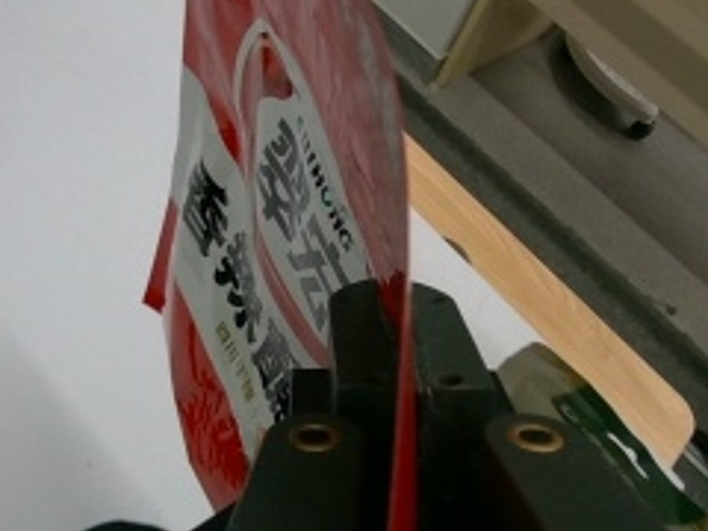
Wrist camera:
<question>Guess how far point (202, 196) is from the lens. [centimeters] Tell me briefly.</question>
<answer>Point (202, 196) has a depth from the camera of 17.8 centimeters.</answer>
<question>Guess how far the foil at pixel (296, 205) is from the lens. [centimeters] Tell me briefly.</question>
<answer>The foil at pixel (296, 205) has a depth from the camera of 13.0 centimeters.</answer>
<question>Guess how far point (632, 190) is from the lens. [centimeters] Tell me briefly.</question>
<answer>Point (632, 190) has a depth from the camera of 175.2 centimeters.</answer>
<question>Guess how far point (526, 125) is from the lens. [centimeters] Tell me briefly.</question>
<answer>Point (526, 125) has a depth from the camera of 176.8 centimeters.</answer>
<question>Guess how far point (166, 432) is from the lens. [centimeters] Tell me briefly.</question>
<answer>Point (166, 432) has a depth from the camera of 37.9 centimeters.</answer>
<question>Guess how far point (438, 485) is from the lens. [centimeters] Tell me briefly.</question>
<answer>Point (438, 485) has a depth from the camera of 7.6 centimeters.</answer>
